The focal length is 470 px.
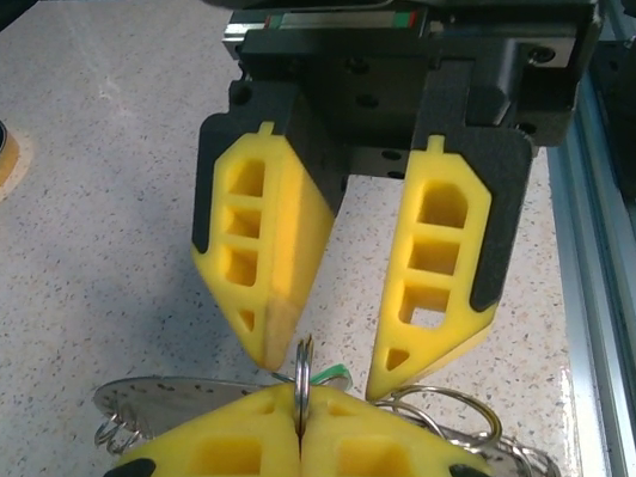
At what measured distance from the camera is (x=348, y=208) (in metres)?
0.356

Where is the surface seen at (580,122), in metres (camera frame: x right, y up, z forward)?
(0.221, 0.098, 0.402)

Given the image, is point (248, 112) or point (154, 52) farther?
point (154, 52)

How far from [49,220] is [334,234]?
0.243 meters

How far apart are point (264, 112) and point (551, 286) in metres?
0.243

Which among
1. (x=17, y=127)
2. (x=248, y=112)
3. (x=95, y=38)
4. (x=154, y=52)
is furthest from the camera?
(x=95, y=38)

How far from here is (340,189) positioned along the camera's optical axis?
6.73 inches

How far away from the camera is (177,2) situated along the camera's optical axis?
64.0 cm

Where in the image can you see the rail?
(618, 353)

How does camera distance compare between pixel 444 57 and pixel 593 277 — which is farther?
pixel 593 277

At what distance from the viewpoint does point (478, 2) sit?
0.110m

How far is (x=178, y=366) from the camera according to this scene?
0.934 ft

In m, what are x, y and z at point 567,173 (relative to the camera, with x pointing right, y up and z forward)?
(0.191, 0.050, 0.366)

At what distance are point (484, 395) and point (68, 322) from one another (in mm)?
272

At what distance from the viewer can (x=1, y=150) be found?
423mm

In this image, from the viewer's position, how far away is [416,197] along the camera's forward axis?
0.107 m

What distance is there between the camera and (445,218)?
0.115 m

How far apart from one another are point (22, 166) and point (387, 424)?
47.7cm
